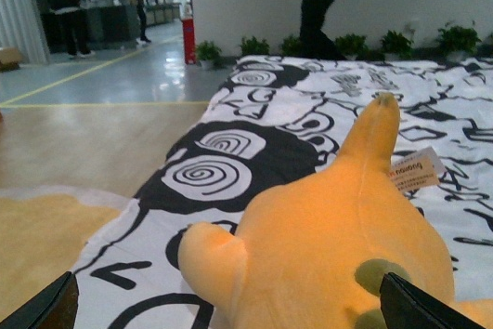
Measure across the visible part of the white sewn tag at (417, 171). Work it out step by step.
Physical span ≈ 2.4 cm
Opposite edges: (410, 153), (423, 187)
Apparent span = √((423 - 410)² + (187 - 153)²) = 36 px
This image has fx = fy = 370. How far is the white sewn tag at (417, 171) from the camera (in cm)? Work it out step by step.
Depth = focal length · physical span / apparent span = 370 · 2.4 / 36 = 24.7 cm
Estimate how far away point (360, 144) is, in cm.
23.3
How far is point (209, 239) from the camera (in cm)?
22.7
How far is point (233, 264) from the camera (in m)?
0.206
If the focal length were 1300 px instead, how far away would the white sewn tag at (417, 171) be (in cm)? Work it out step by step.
Depth = focal length · physical span / apparent span = 1300 · 2.4 / 36 = 86.7 cm
